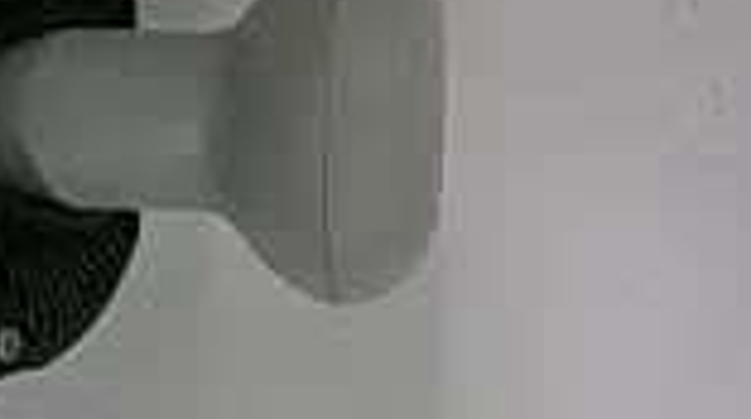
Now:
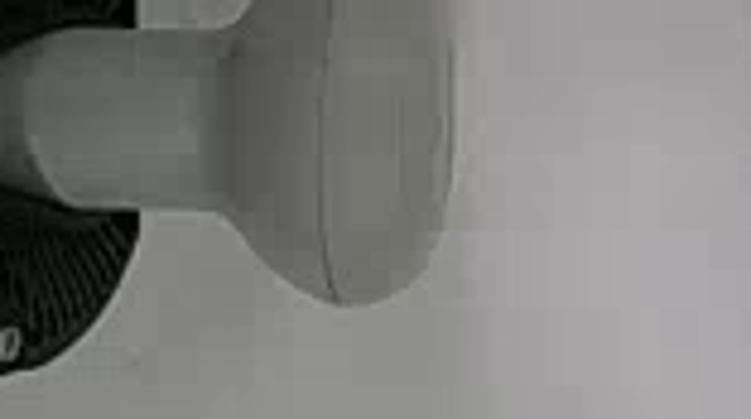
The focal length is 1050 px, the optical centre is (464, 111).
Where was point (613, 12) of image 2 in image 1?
[616, 118]
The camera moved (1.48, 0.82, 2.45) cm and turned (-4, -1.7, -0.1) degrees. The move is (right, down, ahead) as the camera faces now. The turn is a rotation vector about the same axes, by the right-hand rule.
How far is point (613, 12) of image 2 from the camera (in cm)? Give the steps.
Same point in image 1: (616, 118)
Lens distortion: small
Corrected for the turn = (616, 118) rotated by (4, 1.7, 0.1) degrees = (648, 45)
Parallax in x = 648 - 613 = 35 px
Pixels from centre = 648 - 464 = 184 px
Depth = (focal length * move right - pixels from centre * move ahead) / parallax = (1050 * 1.48 - 184 * 2.45) / 35 = (1554 - 450.8) / 35 = 1103.2 / 35 = 31.5 cm
